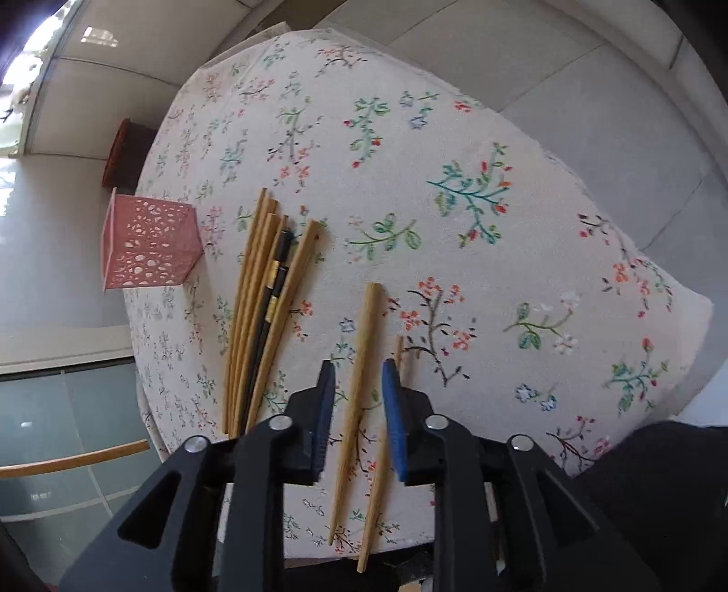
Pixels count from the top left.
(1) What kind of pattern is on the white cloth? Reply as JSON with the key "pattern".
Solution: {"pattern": "floral"}
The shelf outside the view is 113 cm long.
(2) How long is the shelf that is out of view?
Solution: 113 cm
(3) What's the camera depth reading for the spot at pixel (245, 390)? No need to be exact.
Solution: The depth is 22 cm.
(4) what is distance of the pink perforated holder located at (150, 246) to the camera
No need to be exact.
Solution: 20 cm.
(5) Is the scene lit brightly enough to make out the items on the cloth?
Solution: Yes, the light is good enough to see the items on the cloth clearly.
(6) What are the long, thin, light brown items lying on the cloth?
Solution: They look like wooden chopsticks.
(7) distance camera the tablecloth located at (500, 273)
No need to be exact.
Solution: 12 cm, roughly.
